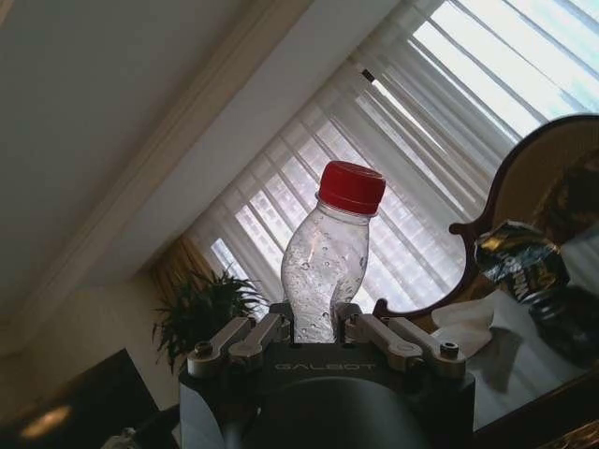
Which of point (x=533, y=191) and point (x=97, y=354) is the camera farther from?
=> point (x=97, y=354)
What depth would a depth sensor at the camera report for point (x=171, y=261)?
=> 3.21m
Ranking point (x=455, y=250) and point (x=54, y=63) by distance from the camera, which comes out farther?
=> point (x=455, y=250)
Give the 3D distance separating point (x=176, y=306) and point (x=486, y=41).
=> 2.61m
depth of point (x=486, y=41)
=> 2.35m
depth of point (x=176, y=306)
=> 2.28m
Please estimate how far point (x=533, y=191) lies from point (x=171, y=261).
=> 2.71m
